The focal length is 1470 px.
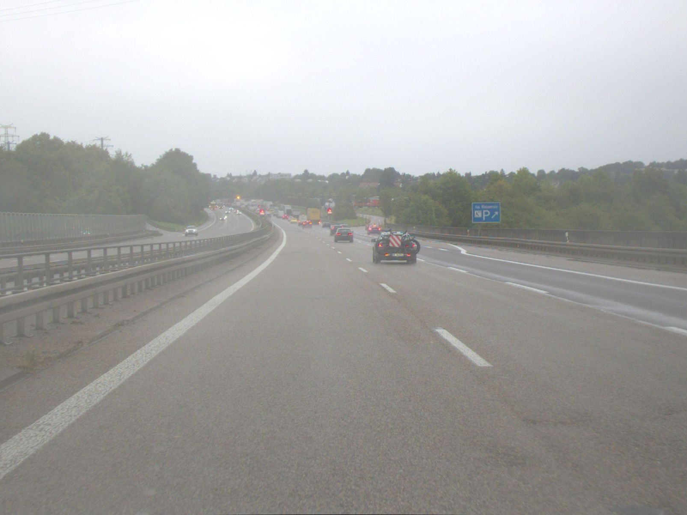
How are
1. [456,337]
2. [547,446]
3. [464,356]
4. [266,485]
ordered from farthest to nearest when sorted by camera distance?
[456,337]
[464,356]
[547,446]
[266,485]

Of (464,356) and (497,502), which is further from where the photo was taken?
(464,356)

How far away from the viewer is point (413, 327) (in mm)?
22548

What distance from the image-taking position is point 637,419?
11.9 m

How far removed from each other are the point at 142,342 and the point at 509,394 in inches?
277

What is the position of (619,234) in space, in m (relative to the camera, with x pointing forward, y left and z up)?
(76.50, -14.33, 1.15)

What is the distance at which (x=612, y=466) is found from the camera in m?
9.70

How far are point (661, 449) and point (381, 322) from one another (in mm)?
13473

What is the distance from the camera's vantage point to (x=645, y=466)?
964 cm

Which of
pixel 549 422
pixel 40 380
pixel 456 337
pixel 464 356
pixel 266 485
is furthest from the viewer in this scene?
pixel 456 337

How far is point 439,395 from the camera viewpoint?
44.5 feet

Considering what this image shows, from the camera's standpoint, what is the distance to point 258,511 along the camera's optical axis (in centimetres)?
800

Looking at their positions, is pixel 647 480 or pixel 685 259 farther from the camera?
pixel 685 259

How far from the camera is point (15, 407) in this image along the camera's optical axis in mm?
12560

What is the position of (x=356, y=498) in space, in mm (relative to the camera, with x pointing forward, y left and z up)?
(8406, -74, -1370)

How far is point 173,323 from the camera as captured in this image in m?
23.2

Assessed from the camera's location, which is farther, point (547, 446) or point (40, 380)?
point (40, 380)

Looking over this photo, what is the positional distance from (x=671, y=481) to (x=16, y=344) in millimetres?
10581

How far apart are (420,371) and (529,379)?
4.62ft

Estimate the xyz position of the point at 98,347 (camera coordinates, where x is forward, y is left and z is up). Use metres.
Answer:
(18.61, 3.09, -1.14)

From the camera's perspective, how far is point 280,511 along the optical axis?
7964 mm

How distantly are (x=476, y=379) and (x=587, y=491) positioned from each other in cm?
642

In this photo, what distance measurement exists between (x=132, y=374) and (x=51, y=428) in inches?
156
